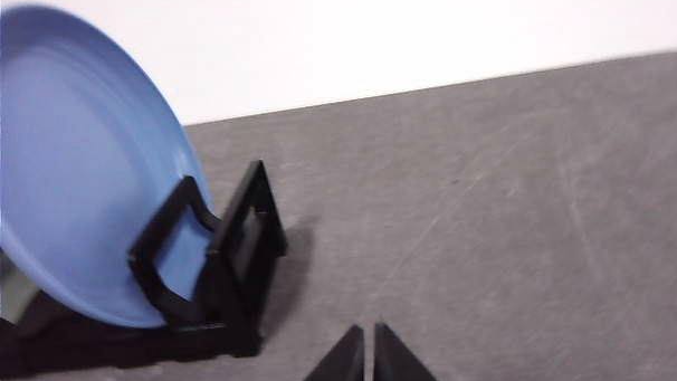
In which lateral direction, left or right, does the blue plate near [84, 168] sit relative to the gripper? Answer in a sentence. Measured against the claw, the blue plate near [84, 168] lies left.
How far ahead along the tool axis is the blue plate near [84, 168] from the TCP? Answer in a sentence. The approach depth from the fingertips to the blue plate near [84, 168] is about 8.0in.
